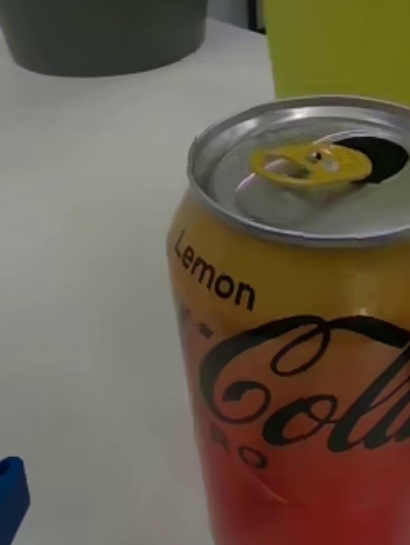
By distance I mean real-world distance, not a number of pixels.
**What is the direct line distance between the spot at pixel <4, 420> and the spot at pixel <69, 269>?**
about 9.1 cm

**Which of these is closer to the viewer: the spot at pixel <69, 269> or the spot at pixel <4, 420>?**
the spot at pixel <4, 420>

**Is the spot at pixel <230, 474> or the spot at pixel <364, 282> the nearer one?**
the spot at pixel <364, 282>

